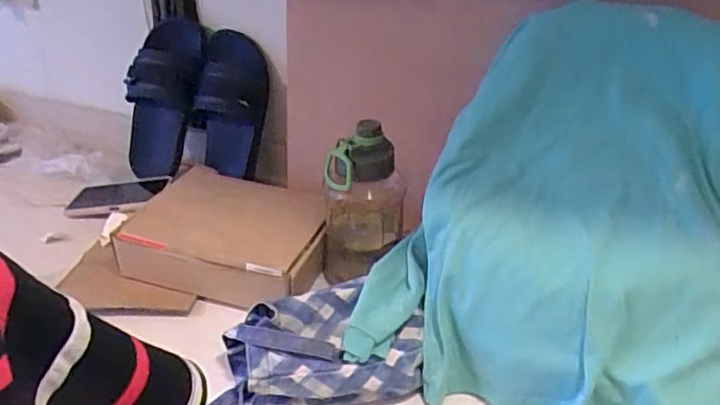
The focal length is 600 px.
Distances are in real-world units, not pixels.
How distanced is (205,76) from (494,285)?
64.8cm

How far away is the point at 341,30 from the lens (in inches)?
37.79

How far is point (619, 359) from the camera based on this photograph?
589mm

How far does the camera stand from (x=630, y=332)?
59.8 centimetres

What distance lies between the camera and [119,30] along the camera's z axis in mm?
1140

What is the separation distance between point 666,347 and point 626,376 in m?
0.049

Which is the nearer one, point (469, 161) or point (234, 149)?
point (469, 161)

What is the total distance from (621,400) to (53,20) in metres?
1.206

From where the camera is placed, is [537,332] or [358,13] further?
[358,13]

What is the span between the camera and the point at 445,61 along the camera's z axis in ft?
2.878

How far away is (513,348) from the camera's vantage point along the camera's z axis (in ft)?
2.111

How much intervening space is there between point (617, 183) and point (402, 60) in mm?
372

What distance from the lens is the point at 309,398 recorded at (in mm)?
657

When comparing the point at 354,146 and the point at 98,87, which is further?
the point at 98,87

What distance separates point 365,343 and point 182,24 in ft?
2.252

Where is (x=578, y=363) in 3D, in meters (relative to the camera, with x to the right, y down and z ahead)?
(0.220, 0.162, 0.604)

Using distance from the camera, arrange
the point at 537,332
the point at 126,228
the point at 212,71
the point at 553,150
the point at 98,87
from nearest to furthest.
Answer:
the point at 537,332
the point at 553,150
the point at 126,228
the point at 212,71
the point at 98,87

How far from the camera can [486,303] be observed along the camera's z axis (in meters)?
0.649

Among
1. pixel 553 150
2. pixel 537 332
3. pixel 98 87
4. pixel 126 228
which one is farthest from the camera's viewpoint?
pixel 98 87

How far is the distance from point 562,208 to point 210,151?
69.3cm

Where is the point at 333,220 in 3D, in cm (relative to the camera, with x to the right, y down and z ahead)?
(-3.8, 2.6, 87.1)

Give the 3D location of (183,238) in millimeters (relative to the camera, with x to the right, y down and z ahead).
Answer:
(-240, 49, 816)

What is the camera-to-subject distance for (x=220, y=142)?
43.07 inches
